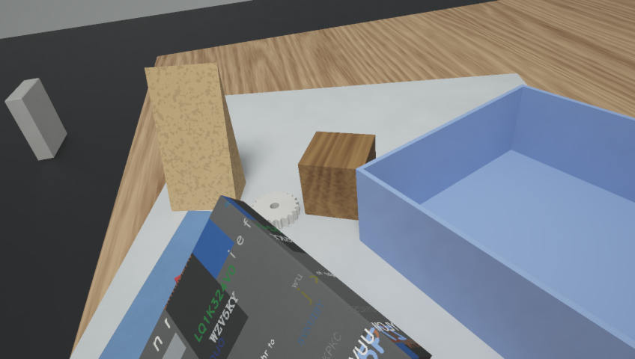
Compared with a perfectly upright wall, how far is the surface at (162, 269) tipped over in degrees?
90
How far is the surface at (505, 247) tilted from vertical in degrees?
90
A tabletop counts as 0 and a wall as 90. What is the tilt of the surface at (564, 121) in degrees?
90
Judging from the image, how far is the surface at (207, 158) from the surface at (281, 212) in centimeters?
7.1
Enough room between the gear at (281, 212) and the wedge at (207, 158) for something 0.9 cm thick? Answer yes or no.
yes
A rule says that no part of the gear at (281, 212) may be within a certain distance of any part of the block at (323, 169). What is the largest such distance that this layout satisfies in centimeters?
0.4
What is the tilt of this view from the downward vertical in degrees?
54
